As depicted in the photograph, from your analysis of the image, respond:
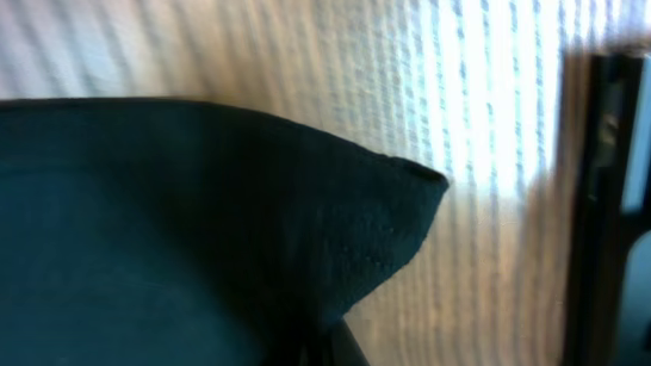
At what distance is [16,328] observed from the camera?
130 mm

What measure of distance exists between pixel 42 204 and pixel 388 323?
0.129 metres

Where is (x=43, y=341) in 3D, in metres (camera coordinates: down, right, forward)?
(0.057, -0.101, 0.133)

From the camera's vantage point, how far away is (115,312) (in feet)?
0.441

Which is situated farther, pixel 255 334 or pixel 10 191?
pixel 255 334

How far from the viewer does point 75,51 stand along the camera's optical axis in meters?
0.104

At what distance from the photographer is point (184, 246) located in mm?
130

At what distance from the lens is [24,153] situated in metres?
0.111

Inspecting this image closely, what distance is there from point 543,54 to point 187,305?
0.148 metres

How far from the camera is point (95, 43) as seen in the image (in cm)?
10.4

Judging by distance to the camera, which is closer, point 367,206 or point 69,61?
point 69,61

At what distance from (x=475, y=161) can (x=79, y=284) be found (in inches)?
5.61

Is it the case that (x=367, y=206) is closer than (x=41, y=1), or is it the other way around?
(x=41, y=1)

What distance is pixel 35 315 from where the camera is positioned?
0.425 feet

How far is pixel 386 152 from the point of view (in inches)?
5.07

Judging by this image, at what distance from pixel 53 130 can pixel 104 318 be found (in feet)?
0.226

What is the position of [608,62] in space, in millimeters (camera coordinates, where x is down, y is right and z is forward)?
(-38, 89, 124)

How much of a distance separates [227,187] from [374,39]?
0.065 meters

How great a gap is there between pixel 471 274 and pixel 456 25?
0.301 feet

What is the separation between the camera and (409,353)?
0.532 ft

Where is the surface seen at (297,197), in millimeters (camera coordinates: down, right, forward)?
(5, -9, 128)
